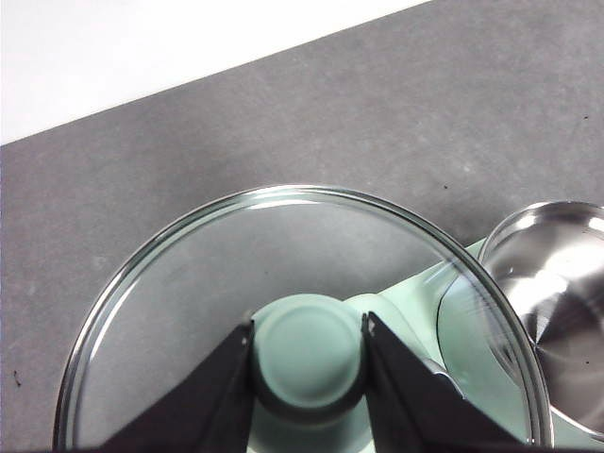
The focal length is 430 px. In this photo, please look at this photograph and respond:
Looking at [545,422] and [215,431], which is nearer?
[215,431]

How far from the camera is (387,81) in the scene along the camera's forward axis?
1.846 feet

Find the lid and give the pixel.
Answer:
(283,255)

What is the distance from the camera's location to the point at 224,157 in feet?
1.642

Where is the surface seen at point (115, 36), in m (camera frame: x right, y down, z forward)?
(-0.207, -0.204, 0.460)

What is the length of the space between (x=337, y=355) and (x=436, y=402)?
0.101ft

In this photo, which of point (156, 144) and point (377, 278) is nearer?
point (377, 278)

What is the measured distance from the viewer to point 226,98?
54.8cm

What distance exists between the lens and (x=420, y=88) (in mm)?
556

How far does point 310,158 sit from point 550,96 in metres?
0.325

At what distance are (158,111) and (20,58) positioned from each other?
14.9 cm

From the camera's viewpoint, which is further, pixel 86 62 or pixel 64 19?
pixel 86 62

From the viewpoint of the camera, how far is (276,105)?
1.780ft

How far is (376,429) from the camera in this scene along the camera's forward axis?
104 millimetres

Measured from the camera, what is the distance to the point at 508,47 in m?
0.599

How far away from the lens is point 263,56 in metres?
0.589

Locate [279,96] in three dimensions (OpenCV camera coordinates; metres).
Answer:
(-0.038, -0.167, 0.551)

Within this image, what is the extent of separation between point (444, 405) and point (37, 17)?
0.490 m
